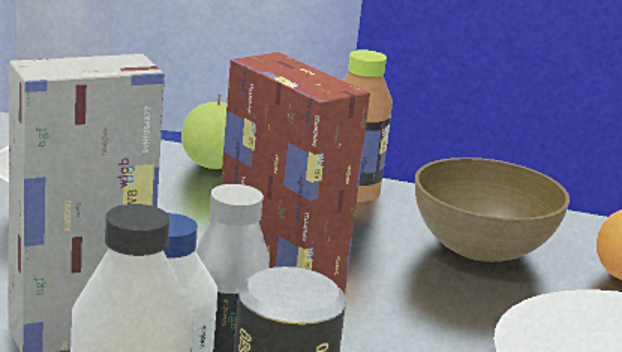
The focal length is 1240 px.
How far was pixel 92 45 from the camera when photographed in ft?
8.137

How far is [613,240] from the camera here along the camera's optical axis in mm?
938

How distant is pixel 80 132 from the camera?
2.393ft

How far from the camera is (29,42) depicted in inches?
96.36

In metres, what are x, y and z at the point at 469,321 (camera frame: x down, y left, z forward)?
(0.102, -0.111, 0.876)

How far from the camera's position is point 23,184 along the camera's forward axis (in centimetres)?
72.9

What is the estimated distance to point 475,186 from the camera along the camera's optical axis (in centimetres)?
102.8

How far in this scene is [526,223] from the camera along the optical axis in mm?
922

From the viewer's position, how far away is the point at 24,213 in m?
0.734

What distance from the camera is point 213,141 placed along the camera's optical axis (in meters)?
1.052
